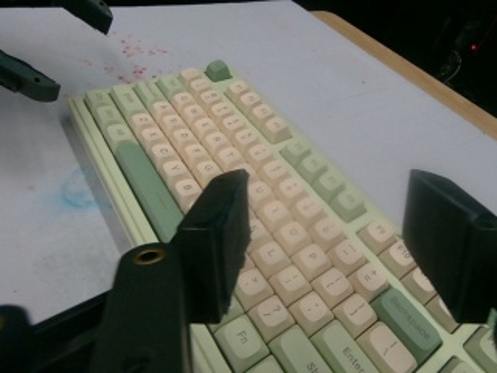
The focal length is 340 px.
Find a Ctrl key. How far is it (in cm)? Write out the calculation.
Pixel: (244, 348)
Endpoints: (223, 354), (257, 334)
Size in the image = sqrt((257 - 223)**2 + (354 - 334)**2) = 39 px
True size ~ 1.7 cm
Distance = focal length * true size / size in the image = 340 * 1.7 / 39 = 14.8 cm
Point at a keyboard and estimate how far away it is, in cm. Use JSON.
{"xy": [339, 310], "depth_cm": 17.5}
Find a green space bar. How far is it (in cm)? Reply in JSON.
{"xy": [156, 199], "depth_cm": 20.1}
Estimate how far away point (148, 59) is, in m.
0.358
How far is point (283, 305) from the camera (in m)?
0.176
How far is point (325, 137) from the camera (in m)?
0.329
